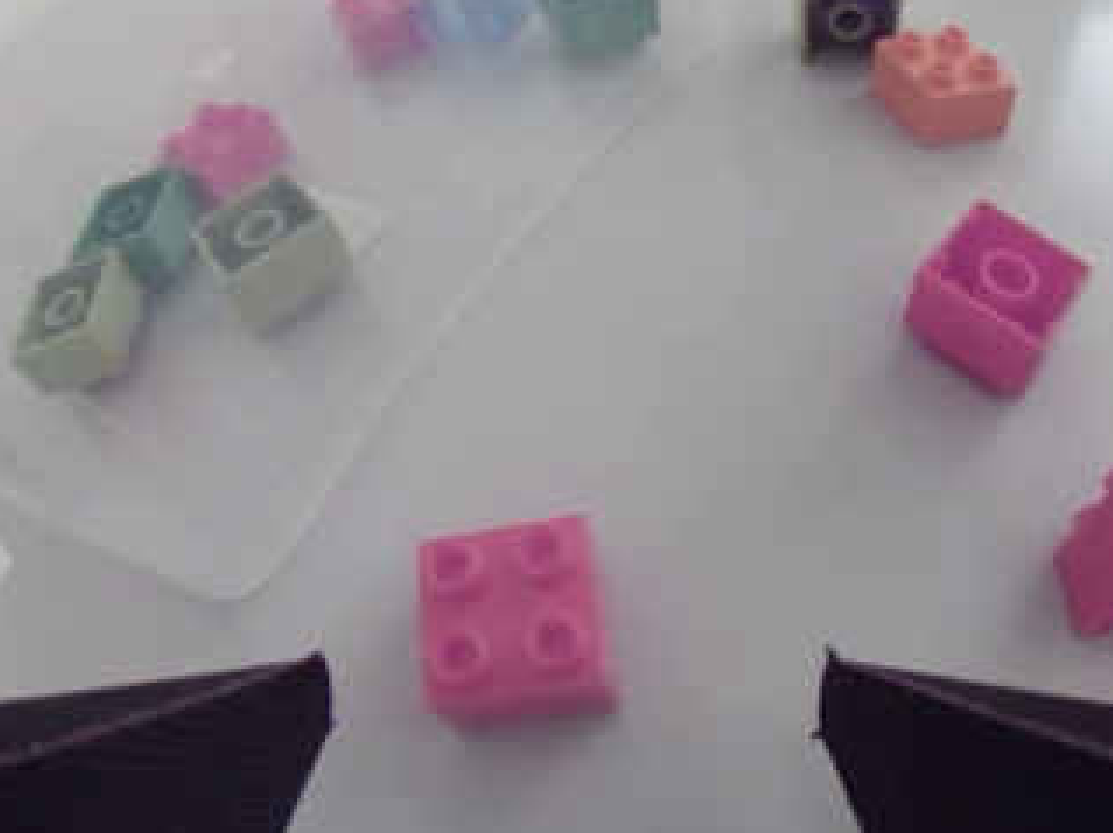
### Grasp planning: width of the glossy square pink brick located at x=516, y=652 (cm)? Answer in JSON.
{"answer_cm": 3.1}

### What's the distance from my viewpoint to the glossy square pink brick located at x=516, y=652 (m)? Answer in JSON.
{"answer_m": 0.127}

